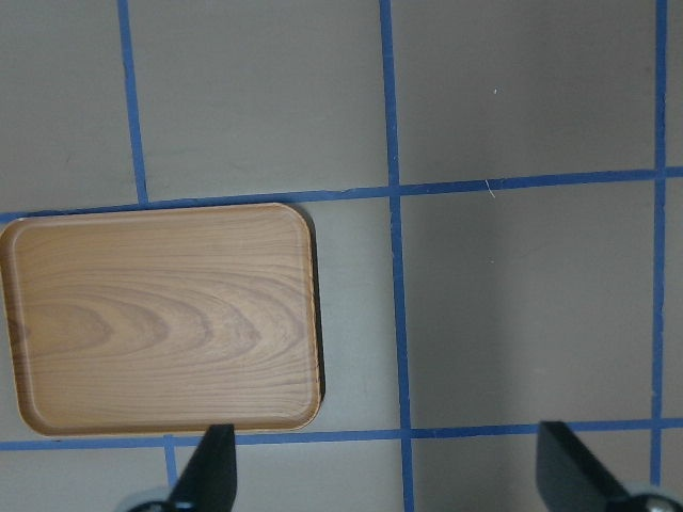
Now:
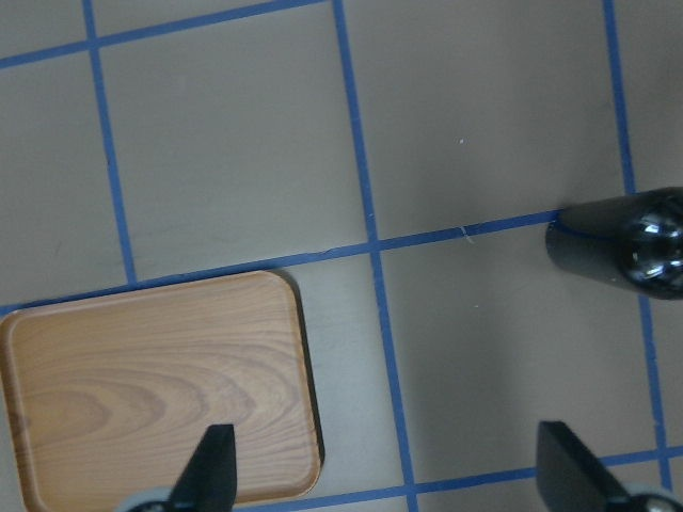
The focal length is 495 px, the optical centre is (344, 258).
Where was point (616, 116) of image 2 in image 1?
[658, 81]
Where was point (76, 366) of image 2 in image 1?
[80, 281]
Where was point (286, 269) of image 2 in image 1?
[303, 204]
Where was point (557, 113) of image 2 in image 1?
[599, 71]
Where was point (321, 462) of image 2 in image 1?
[321, 398]
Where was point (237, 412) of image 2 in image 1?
[241, 342]
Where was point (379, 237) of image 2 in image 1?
[400, 182]
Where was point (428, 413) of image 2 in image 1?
[429, 361]
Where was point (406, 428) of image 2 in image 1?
[406, 374]
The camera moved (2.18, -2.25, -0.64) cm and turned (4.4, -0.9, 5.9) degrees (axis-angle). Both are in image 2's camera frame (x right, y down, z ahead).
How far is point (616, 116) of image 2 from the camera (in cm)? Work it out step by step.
Same point in image 1: (658, 81)
Lens distortion: small
Corrected for the turn = (658, 81) rotated by (-4.4, 0.9, -5.9) degrees = (643, 90)
Disparity in x = 643 - 616 = 27 px
Pixels from centre = 643 - 344 = 299 px
Depth = (focal length * move right - pixels from centre * move ahead) / disparity = (495 * 2.18 - 299 * (-0.64)) / 27 = (1079.1 - (-191.36)) / 27 = 1270.46 / 27 = 47.1 cm
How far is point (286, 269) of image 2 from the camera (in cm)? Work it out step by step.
Same point in image 1: (303, 204)
Lens distortion: small
Corrected for the turn = (303, 204) rotated by (-4.4, 0.9, -5.9) degrees = (308, 246)
Disparity in y = 246 - 269 = -23 px
Pixels from centre = 246 - 258 = -12 px
Depth = (focal length * move down - pixels from centre * move ahead) / disparity = (495 * (-2.25) - (-12) * (-0.64)) / (-23) = (-1113.75 - 7.68) / (-23) = -1121.43 / (-23) = 48.8 cm
